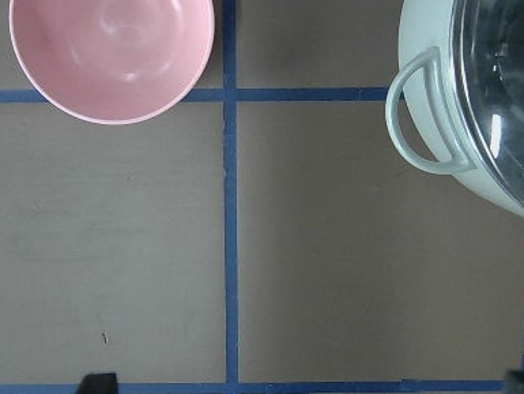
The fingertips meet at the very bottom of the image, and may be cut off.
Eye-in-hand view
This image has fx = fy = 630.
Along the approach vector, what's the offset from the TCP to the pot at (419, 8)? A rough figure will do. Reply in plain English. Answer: Still 0.25 metres.
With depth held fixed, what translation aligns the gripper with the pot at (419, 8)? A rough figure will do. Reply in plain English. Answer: Approximately 0.09 metres right and 0.13 metres up.
